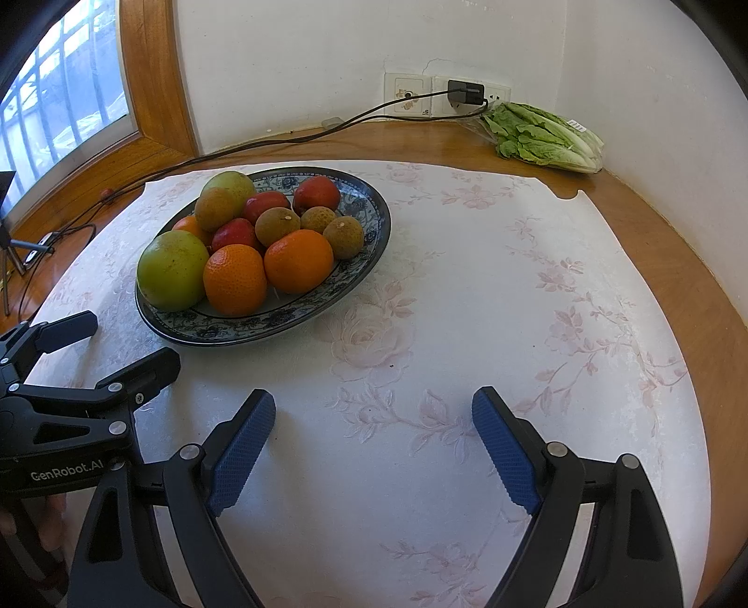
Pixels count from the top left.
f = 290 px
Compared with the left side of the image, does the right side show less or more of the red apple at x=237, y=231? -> Less.
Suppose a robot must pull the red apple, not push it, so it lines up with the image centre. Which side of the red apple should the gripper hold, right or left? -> Right.
